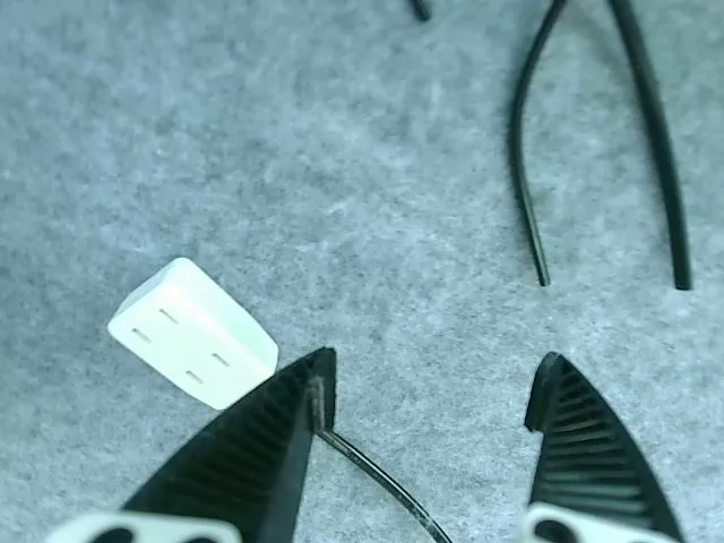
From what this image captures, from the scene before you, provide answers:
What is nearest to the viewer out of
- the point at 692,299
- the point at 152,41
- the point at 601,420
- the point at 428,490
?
the point at 601,420

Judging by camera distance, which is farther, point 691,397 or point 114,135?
point 691,397

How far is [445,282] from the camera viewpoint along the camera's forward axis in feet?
0.570

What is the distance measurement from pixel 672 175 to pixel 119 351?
0.195 m

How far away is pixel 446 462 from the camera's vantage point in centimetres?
20.9

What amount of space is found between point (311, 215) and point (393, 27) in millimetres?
59

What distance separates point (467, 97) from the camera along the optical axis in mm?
148

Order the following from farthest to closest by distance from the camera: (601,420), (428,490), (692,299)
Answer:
1. (428,490)
2. (692,299)
3. (601,420)

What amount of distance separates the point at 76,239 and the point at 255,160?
0.216 ft

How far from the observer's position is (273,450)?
0.302ft

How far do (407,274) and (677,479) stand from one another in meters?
0.150

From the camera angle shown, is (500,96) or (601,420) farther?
(500,96)

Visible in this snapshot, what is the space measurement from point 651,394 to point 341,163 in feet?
0.475

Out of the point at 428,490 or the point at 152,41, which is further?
the point at 428,490

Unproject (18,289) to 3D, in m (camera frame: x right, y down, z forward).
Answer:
(-0.122, 0.006, 0.175)

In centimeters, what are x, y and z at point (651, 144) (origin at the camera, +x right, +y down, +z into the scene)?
(8.2, -3.8, 15.3)

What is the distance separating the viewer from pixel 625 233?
0.543 ft

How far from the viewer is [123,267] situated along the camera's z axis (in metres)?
0.171

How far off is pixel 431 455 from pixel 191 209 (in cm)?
13.3

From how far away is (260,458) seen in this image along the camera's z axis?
90 mm

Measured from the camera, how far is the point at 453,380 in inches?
7.54

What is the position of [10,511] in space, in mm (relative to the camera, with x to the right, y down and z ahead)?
(-162, 106, 224)

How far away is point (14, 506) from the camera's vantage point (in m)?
0.222
